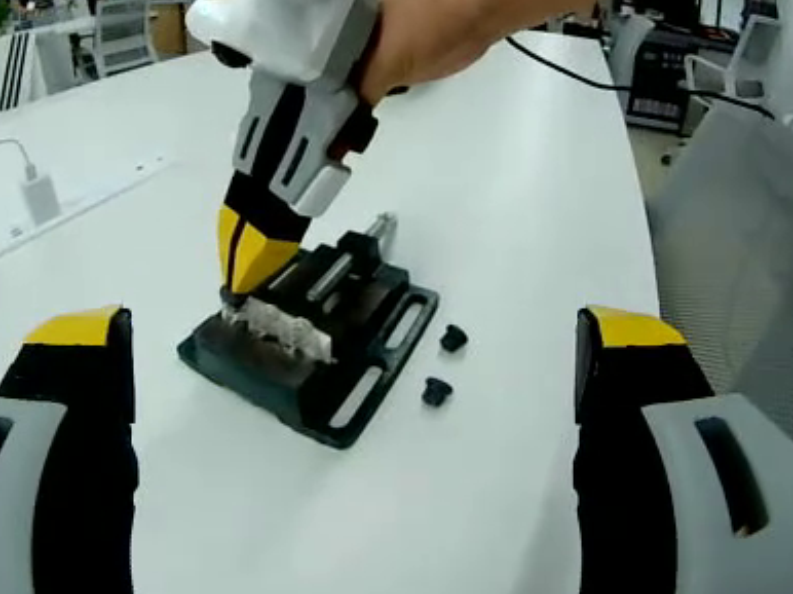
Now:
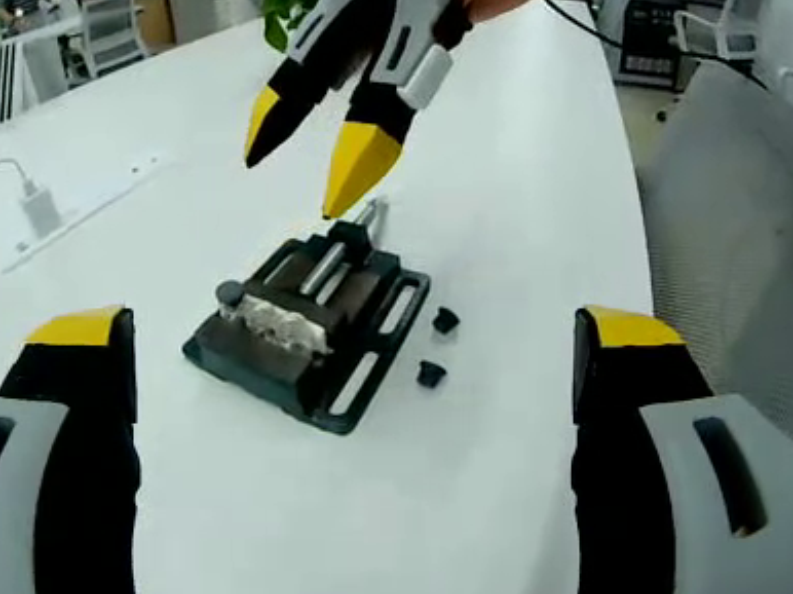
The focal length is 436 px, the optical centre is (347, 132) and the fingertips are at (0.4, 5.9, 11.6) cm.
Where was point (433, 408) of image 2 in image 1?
[438, 425]
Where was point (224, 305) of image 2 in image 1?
[227, 306]
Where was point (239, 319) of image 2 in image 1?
[241, 322]
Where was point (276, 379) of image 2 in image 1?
[276, 385]
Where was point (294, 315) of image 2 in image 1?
[300, 321]
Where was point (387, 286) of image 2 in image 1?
[394, 301]
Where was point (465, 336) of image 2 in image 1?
[473, 354]
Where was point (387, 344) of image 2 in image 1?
[392, 359]
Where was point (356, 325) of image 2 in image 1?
[362, 337]
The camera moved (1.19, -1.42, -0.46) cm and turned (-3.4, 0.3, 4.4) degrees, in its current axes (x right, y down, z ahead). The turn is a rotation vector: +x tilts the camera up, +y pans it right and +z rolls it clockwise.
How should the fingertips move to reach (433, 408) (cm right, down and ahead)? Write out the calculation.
Same point in image 1: (438, 425)
Lens distortion: too large to triangulate
Depth by eye ≈ 22.6 cm
Right of the camera ≈ 5.4 cm
Down from the camera ≈ 17.1 cm
Offset = (right, down, depth) - fingertips = (5.4, 17.1, 22.6) - (0.4, 5.9, 11.6) = (5.0, 11.2, 11.0) cm
Between the fingers? no
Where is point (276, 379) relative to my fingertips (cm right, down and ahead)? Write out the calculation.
Same point in image 1: (276, 385)
Lens distortion: noticeable, but triangulation still works here
With the camera's turn undone = (276, 385) rotated by (3.4, -0.3, -4.4) degrees = (294, 356)
Disparity in y = 356 - 379 = -23 px
Pixels from centre = 356 - 132 = 224 px
Depth = (focal length × move down - pixels from centre × move ahead) / disparity = (436 × (-1.42) - 224 × (-0.46)) / (-23) = (-619.12 - (-103.04)) / (-23) = -516.08 / (-23) = 22.4 cm
Right of the camera ≈ -4.2 cm
Down from the camera ≈ 14.5 cm
Offset = (right, down, depth) - fingertips = (-4.2, 14.5, 22.4) - (0.4, 5.9, 11.6) = (-4.6, 8.6, 10.8) cm
Between the fingers? no
